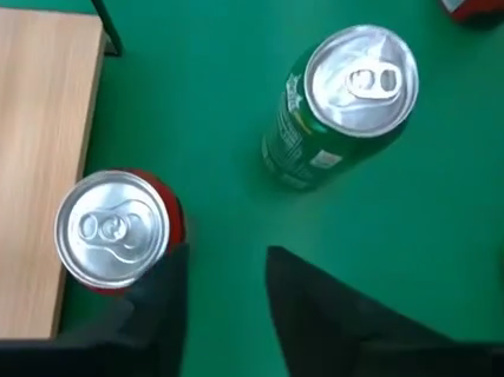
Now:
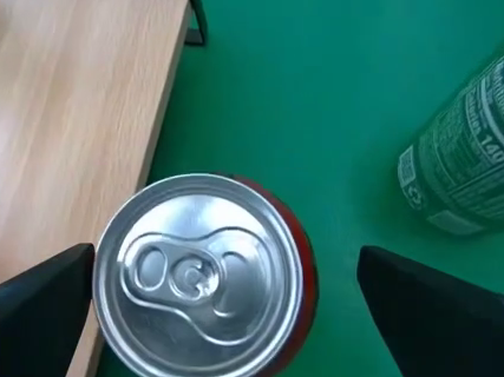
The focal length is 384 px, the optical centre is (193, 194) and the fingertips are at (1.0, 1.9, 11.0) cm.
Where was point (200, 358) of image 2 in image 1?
[118, 271]
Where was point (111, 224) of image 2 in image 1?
[62, 205]
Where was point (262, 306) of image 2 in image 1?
[150, 241]
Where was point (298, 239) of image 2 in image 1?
[167, 204]
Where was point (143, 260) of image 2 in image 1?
[83, 223]
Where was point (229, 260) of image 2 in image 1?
[131, 218]
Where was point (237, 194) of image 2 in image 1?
[134, 181]
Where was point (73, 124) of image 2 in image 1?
[23, 132]
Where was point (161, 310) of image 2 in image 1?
[95, 248]
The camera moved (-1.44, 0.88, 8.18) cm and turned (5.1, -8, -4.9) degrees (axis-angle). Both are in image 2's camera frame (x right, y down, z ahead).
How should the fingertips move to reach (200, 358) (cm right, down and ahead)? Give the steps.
Match in image 1: (118, 271)
Lens distortion: small
With the camera's turn undone = (118, 271) rotated by (-5.1, 8, 4.9) degrees = (164, 301)
Shift in y = 301 - 358 = -57 px
Pixels from centre = 301 - 194 = 107 px
Depth = (focal length * move down - pixels from centre * move ahead) / shift = (384 * 0.88 - 107 * 8.18) / (-57) = (337.92 - 875.26) / (-57) = -537.34 / (-57) = 9.4 cm
Right of the camera = (x - centre x) * depth / focal length = (200 - 193) * 9.4 / 384 = 0.2 cm
Down from the camera = (y - centre y) * depth / focal length = (358 - 194) * 9.4 / 384 = 4.0 cm
From the fingertips = (right, down, depth) - fingertips = (0.2, 4.0, 9.4) - (1.0, 1.9, 11.0) = (-0.8, 2.1, -1.6) cm
Would the fingertips close on that exact spot? maybe
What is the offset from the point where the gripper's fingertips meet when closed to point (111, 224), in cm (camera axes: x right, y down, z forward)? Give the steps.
Match in image 1: (62, 205)
Lens distortion: small
With the camera's turn undone = (62, 205) rotated by (-5.1, 8, 4.9) degrees = (117, 230)
Shift in x = 117 - 111 = 6 px, too small to triangulate
Estimated depth: about 10.3 cm
Right of the camera = (x - centre x) * depth / focal length = (111 - 193) * 10.3 / 384 = -2.2 cm
Down from the camera = (y - centre y) * depth / focal length = (224 - 194) * 10.3 / 384 = 0.8 cm
From the fingertips = (right, down, depth) - fingertips = (-2.2, 0.8, 10.3) - (1.0, 1.9, 11.0) = (-3.2, -1.1, -0.7) cm
Would the fingertips close on that exact spot? maybe
